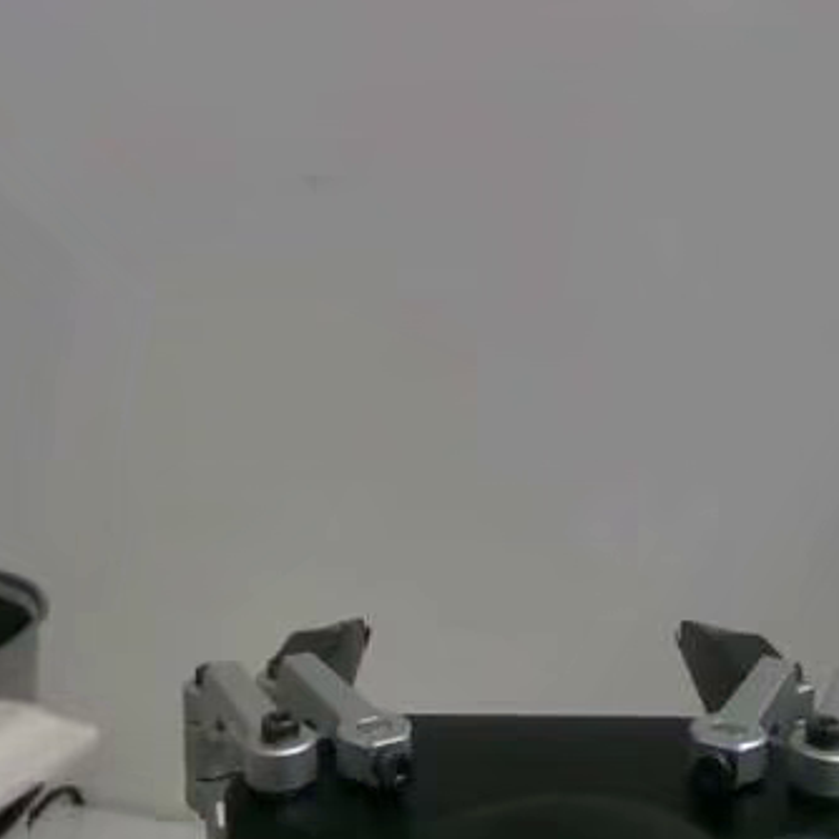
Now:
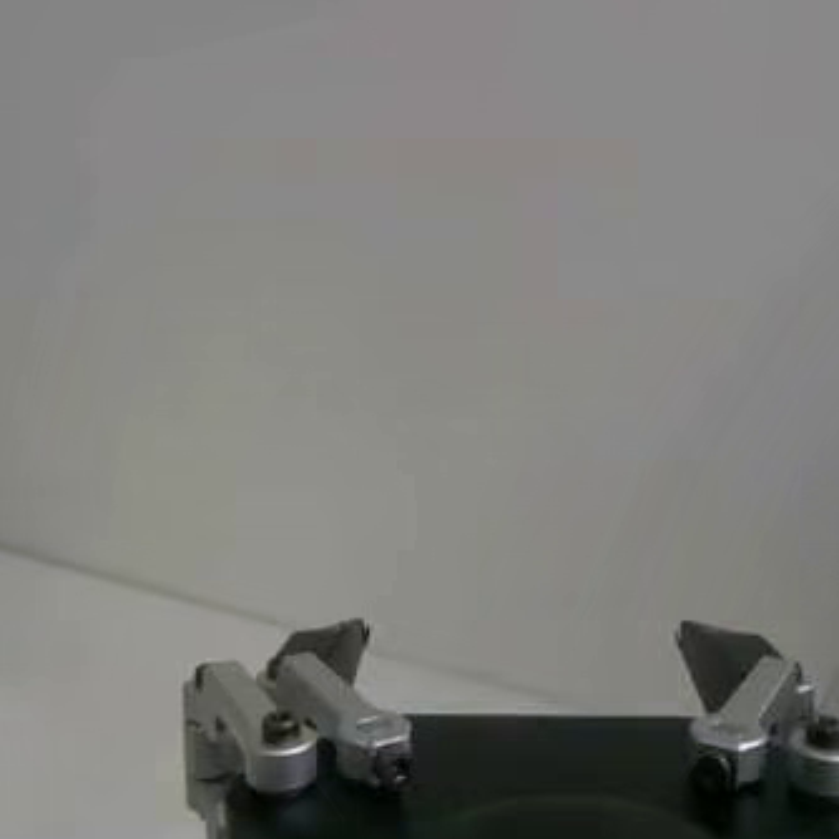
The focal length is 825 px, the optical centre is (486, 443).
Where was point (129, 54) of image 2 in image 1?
[199, 333]
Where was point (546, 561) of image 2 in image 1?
hidden
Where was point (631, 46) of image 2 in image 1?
[666, 258]
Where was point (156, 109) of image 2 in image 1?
[229, 378]
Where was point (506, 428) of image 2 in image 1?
[605, 631]
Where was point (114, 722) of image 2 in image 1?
out of view
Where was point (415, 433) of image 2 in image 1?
[516, 648]
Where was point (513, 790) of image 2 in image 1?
on the gripper
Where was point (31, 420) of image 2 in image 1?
[141, 682]
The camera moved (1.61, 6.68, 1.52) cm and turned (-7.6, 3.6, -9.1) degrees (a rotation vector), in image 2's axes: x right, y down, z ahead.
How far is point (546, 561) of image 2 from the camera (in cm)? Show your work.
Match in image 1: hidden, so can't triangulate
Estimated depth ≈ 53.8 cm
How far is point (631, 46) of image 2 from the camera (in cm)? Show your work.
Match in image 1: (666, 258)
Lens distortion: small
Corrected for the turn = (666, 258) rotated by (7.6, -3.6, 9.1) degrees = (654, 171)
Parallax in y = 171 − 46 = 125 px
Pixels from centre = 171 − 443 = -272 px
Depth = (focal length × move down − pixels from centre × move ahead) / parallax = (825 × 6.68 − (-272) × 1.52) / 125 = (5511 − (-413.44)) / 125 = 5924.44 / 125 = 47.4 cm
